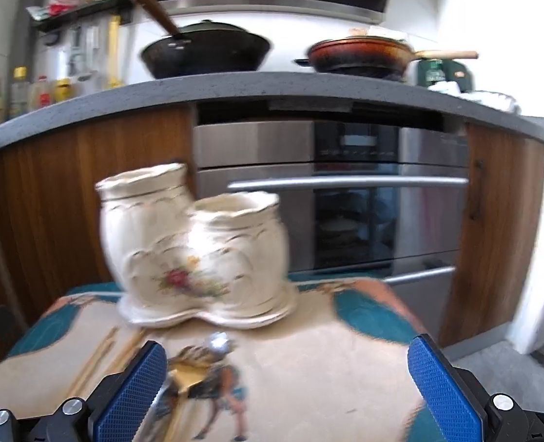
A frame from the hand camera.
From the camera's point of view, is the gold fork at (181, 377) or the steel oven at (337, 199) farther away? the steel oven
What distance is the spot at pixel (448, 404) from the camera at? 6.6cm
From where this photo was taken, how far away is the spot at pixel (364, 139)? 54.6cm
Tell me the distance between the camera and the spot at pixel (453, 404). 6.3cm
